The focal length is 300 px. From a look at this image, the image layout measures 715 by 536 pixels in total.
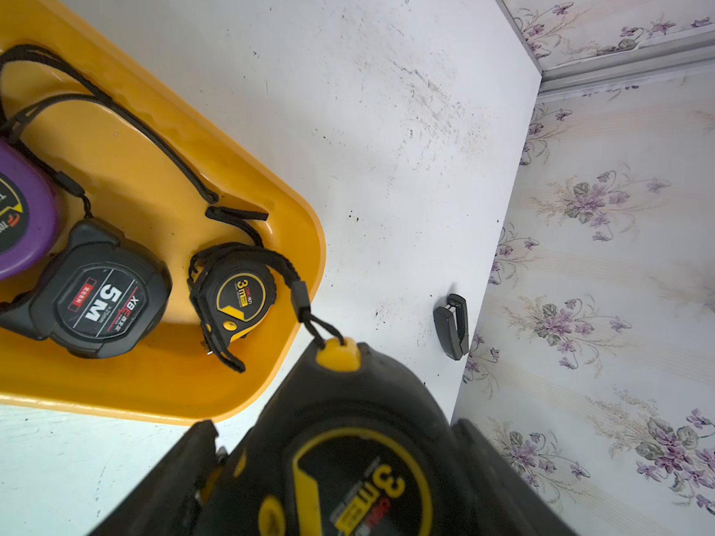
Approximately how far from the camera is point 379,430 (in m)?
0.074

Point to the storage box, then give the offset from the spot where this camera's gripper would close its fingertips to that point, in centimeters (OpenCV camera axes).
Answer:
(145, 394), offset (-13.0, 2.7, 8.9)

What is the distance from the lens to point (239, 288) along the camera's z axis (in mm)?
228

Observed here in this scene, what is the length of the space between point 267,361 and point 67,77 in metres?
0.212

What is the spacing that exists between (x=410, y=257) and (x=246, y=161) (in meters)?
0.276

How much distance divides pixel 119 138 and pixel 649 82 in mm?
745

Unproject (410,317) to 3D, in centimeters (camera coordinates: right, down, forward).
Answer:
(7.5, 6.7, 44.4)

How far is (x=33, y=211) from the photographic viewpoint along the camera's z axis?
0.146 meters

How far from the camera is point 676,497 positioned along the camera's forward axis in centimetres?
45.1

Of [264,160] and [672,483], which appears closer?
[264,160]

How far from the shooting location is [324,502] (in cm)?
7.2

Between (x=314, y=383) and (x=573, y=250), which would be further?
(x=573, y=250)

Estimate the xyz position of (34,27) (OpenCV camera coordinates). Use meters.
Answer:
(-0.159, -0.112, 0.136)

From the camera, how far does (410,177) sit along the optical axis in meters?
0.385

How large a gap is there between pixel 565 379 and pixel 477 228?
29.4 cm

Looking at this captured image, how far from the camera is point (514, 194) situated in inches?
25.66

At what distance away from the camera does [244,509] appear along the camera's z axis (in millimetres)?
67

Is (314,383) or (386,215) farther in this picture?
(386,215)

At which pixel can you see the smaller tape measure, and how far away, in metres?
[237,291], 0.227 metres
